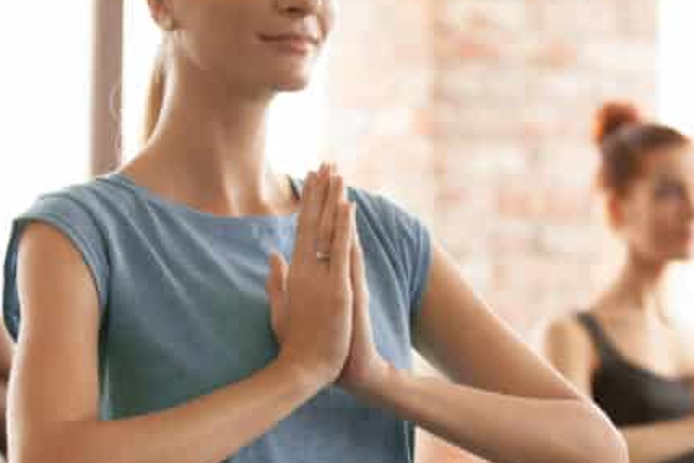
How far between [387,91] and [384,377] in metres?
4.38

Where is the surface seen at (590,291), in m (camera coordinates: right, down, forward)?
(0.66, 0.16, 6.03)

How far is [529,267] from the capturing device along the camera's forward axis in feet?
19.6

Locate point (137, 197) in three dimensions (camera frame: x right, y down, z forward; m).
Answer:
(-0.16, -0.03, 1.67)

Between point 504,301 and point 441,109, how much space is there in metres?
0.54

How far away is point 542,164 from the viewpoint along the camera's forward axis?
6013mm

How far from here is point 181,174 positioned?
1.69 meters

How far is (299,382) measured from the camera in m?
1.54

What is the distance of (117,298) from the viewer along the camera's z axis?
1606 mm

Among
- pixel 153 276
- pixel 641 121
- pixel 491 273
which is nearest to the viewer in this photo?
pixel 153 276

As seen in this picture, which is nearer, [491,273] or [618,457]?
[618,457]

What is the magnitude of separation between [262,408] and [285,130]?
15.6 ft

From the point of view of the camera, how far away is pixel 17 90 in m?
6.04

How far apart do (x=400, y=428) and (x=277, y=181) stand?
228 millimetres

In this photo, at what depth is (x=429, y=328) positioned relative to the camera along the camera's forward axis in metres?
1.77

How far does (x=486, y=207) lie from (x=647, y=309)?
234 cm

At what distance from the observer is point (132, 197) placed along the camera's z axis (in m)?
1.66

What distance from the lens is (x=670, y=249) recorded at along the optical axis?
359 centimetres

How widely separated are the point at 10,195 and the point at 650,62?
1808mm

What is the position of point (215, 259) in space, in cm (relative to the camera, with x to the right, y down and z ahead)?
(-10, 2, 164)

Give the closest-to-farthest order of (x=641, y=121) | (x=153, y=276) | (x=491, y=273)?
(x=153, y=276) → (x=641, y=121) → (x=491, y=273)

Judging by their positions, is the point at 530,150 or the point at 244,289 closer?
the point at 244,289
